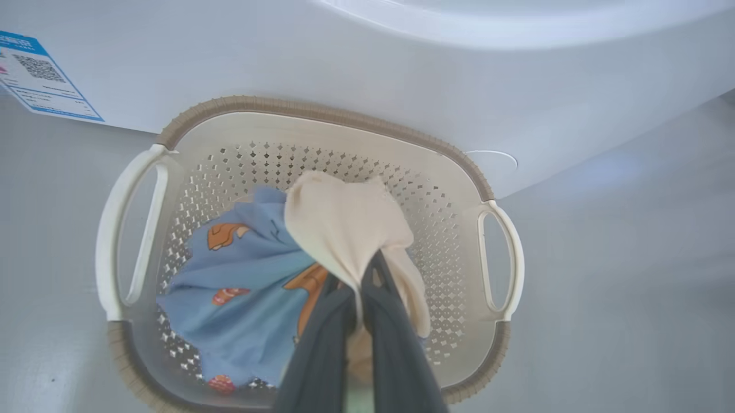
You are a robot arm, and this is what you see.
1. How much distance lies between the spot at (52, 347) and the cream-white basket at (321, 112), point to point?
28.9 cm.
2. Less than 20 cm from the camera: is that where the spot at (526, 149) is? (Y/N)
N.
3. The spot at (221, 121) — depth?
21.1 cm.
4. Compare the spot at (222, 51) with the spot at (567, 95): which one is closer to the camera?
The spot at (222, 51).
5. Determine whether the spot at (146, 24) is located at a distance greater than 33 cm from the camera. (Y/N)
N.
